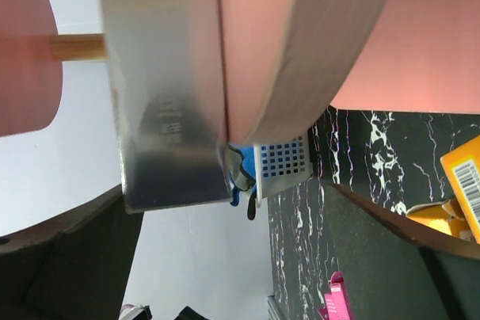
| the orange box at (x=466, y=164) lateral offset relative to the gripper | Right 14.1cm |
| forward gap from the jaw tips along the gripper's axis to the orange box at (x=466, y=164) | 3.1cm |
